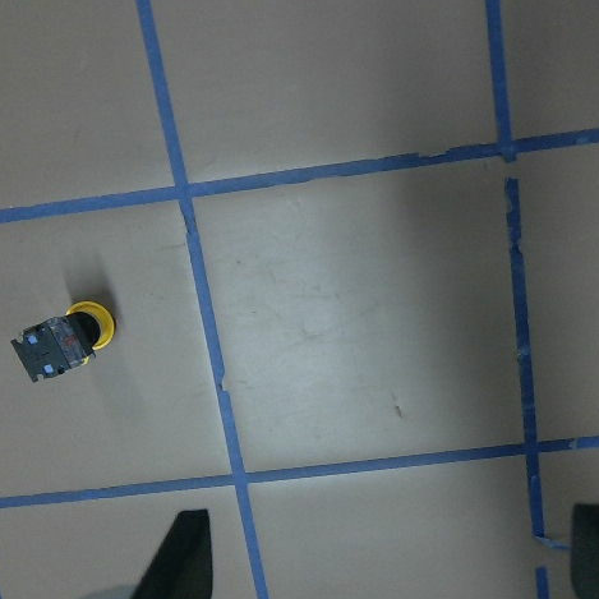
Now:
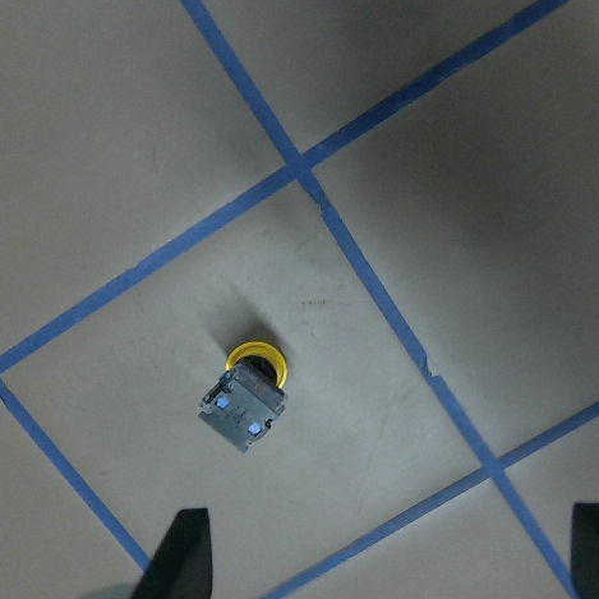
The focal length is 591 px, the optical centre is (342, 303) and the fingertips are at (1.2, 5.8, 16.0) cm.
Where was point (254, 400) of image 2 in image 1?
[56, 348]
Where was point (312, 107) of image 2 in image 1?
[212, 156]
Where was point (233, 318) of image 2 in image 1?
[88, 278]
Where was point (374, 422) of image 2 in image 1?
[165, 404]
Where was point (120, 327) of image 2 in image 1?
out of view
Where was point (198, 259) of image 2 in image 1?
[79, 224]
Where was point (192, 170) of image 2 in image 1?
[102, 158]
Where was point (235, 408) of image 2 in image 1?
[40, 348]
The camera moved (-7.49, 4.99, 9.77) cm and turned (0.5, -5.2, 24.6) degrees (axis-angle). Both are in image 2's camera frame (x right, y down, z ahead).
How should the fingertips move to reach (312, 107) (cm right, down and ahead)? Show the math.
Match in image 1: (212, 156)
Lens distortion: small
Without the rotation = (212, 156) rotated by (-0.5, 5.2, -24.6) degrees = (219, 219)
Parallax in y = 219 - 107 = 112 px
Pixels from centre = 219 - 303 = -84 px
Depth = (focal length * move down - pixels from centre * move ahead) / parallax = (591 * 4.99 - (-84) * 9.77) / 112 = (2949.09 - (-820.68)) / 112 = 3769.77 / 112 = 33.7 cm
Right of the camera = (x - centre x) * depth / focal length = (312 - 342) * 33.7 / 591 = -1.7 cm
Down from the camera = (y - centre y) * depth / focal length = (107 - 303) * 33.7 / 591 = -11.2 cm
From the fingertips = (right, down, depth) - fingertips = (-1.7, -11.2, 33.7) - (1.2, 5.8, 16.0) = (-2.9, -17.0, 17.7) cm
Between the fingers? no
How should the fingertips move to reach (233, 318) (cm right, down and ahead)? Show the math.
Match in image 1: (88, 278)
Lens distortion: small
Without the rotation = (88, 278) rotated by (-0.5, 5.2, -24.6) degrees = (161, 377)
Parallax in x = 161 - 233 = -72 px
Pixels from centre = 161 - 342 = -181 px
Depth = (focal length * move right - pixels from centre * move ahead) / parallax = (591 * (-7.49) - (-181) * 9.77) / (-72) = (-4426.59 - (-1768.37)) / (-72) = -2658.22 / (-72) = 36.9 cm
Right of the camera = (x - centre x) * depth / focal length = (233 - 342) * 36.9 / 591 = -6.8 cm
Down from the camera = (y - centre y) * depth / focal length = (318 - 303) * 36.9 / 591 = 0.9 cm
From the fingertips = (right, down, depth) - fingertips = (-6.8, 0.9, 36.9) - (1.2, 5.8, 16.0) = (-8.0, -4.9, 20.9) cm
Between the fingers? no
